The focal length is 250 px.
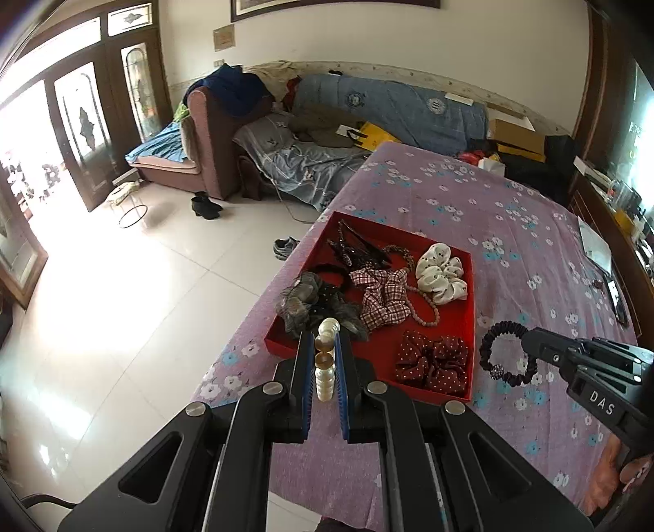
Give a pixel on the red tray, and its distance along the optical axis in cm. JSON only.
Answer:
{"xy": [465, 393], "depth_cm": 22.1}

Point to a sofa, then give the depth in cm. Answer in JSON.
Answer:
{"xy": [229, 135], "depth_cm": 145.7}

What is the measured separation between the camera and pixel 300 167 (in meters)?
1.377

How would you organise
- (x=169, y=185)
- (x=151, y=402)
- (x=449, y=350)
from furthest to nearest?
(x=169, y=185) → (x=151, y=402) → (x=449, y=350)

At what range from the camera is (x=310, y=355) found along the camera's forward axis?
0.100 metres

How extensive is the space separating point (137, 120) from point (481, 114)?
361.0 centimetres

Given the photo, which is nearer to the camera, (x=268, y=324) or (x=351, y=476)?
(x=351, y=476)

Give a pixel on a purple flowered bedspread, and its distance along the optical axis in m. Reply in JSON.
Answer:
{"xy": [490, 212], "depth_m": 0.492}

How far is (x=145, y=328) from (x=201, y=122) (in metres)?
1.317

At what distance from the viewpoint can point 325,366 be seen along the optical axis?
0.392 feet

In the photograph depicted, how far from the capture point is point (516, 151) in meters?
0.977

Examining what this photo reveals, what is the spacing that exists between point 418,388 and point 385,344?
0.243ft

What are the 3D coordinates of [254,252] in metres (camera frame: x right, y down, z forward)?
(-0.425, -0.124, 1.459)

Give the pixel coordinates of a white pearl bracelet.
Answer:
(326, 368)

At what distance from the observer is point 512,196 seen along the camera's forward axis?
1.828ft

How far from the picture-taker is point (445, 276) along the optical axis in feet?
1.103

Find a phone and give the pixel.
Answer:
(615, 294)

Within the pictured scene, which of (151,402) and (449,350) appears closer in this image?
(449,350)

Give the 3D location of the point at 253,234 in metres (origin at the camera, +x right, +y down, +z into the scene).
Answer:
(-0.462, -0.249, 1.559)

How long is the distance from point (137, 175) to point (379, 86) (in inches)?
102.89

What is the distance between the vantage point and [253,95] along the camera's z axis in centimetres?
138.0

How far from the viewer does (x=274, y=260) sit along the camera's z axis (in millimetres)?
1417
